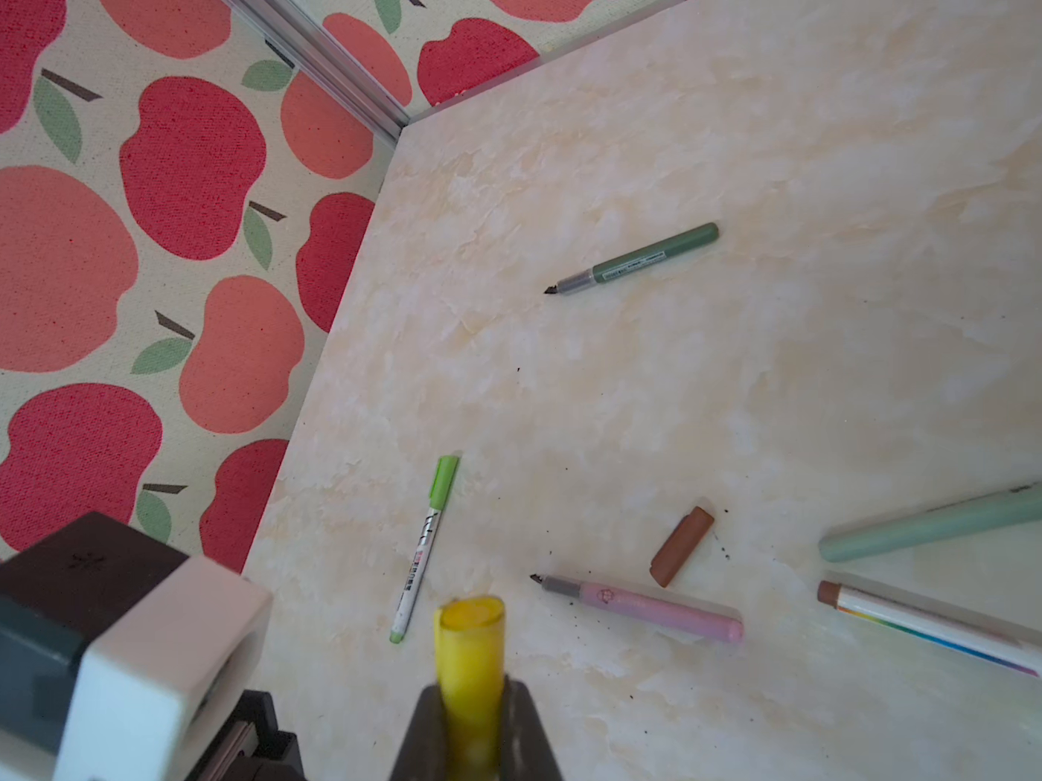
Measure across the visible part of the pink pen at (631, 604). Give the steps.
Actual size ≈ 11.9 cm
Edge pixels: (532, 579), (743, 633)
Size in the image = √((743 − 532)² + (633 − 579)²) = 218 px
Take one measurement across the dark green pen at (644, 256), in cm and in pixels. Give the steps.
Actual size ≈ 11.9 cm
Edge pixels: (547, 293), (718, 229)
Size in the image = √((718 − 547)² + (293 − 229)²) = 183 px
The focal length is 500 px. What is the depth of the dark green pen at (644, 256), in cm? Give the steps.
Distance from the camera = focal length × actual size / size in the image = 500 × 11.9 / 183 = 32.5 cm
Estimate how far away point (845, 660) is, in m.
0.21
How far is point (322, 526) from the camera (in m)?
0.51
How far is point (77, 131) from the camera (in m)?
0.50
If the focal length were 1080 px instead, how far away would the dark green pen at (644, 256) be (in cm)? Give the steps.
Distance from the camera = focal length × actual size / size in the image = 1080 × 11.9 / 183 = 70.2 cm
